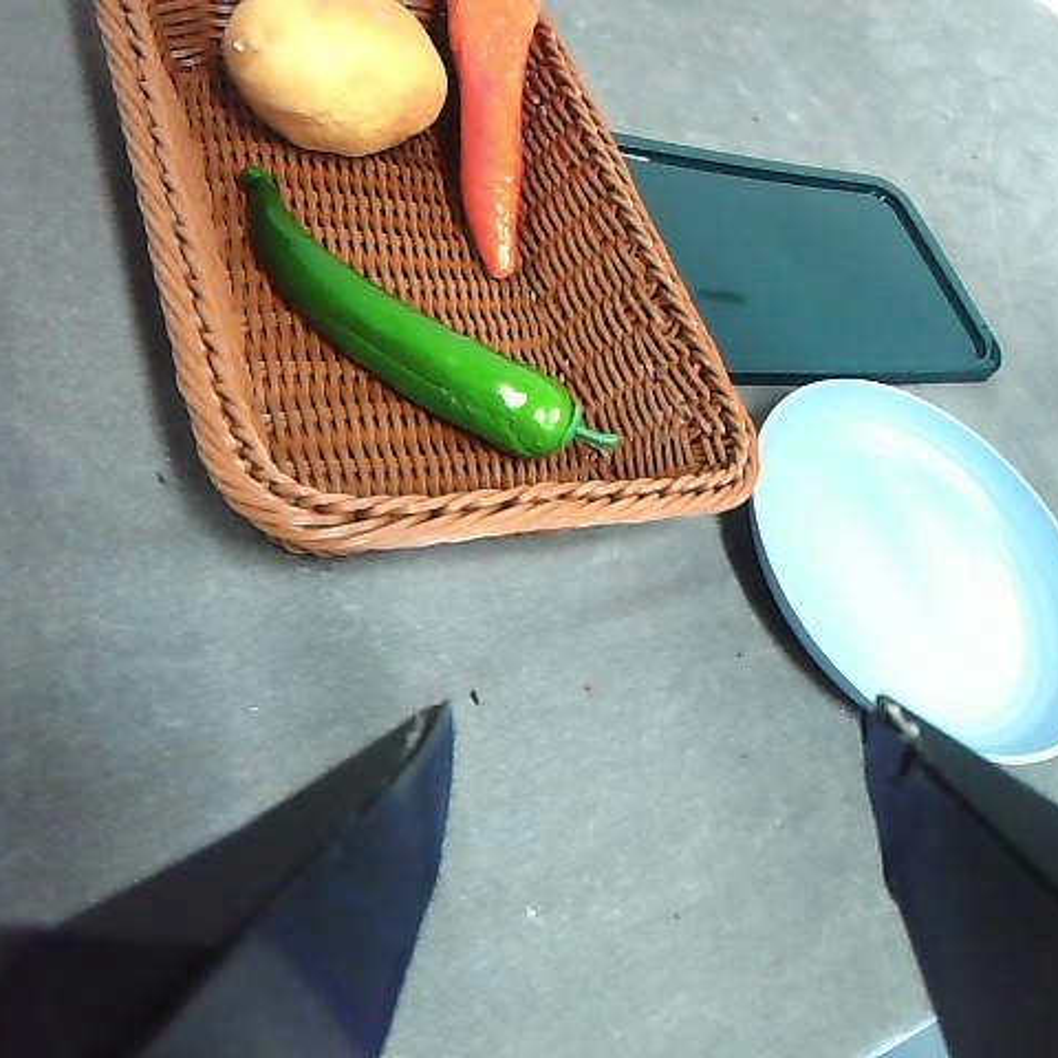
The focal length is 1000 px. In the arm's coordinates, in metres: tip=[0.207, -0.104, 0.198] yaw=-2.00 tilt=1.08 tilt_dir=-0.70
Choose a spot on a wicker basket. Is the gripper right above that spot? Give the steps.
Wicker basket: pixel (668, 422)
Spot straight below the gripper: (346, 1024)
Gap right in the image ≈ 0.073 m
Gap up in the image ≈ 0.213 m
Image right, in the arm's axes = (cos(yaw), sin(yaw)) = (cos(-2.00), sin(-2.00)) = (-0.416, -0.909)
Image up, in the arm's axes = (-sin(yaw), cos(yaw)) = (0.909, -0.416)
Move = gap right * image right + gap up * image up = 0.073 * (-0.416, -0.909) + 0.213 * (0.909, -0.416) = (0.163, -0.155) m
Goal = tip + move = (0.207, -0.104) + (0.163, -0.155) = (0.370, -0.259) m
Distance to move = sqrt(0.163^2 + (-0.155)^2) = 0.225 m
Lined up (within 0.02 m)? 0.225 >= 0.02, so no
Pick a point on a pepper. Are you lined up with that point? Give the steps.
Pepper: pixel (408, 344)
Spot straight below the gripper: (346, 1024)
Gap right in the image ≈ -0.028 m (measured parallel to the ground, though from here the point appears right of the landing spot)
Gap up in the image ≈ 0.206 m
Image right, in the arm's axes = (cos(yaw), sin(yaw)) = (cos(-2.00), sin(-2.00)) = (-0.416, -0.909)
Image up, in the arm's axes = (-sin(yaw), cos(yaw)) = (0.909, -0.416)
Move = gap right * image right + gap up * image up = -0.028 * (-0.416, -0.909) + 0.206 * (0.909, -0.416) = (0.199, -0.060) m
Goal = tip + move = (0.207, -0.104) + (0.199, -0.060) = (0.406, -0.164) m
Distance to move = sqrt(0.199^2 + (-0.060)^2) = 0.208 m
Lined up (within 0.02 m)? 0.208 >= 0.02, so no
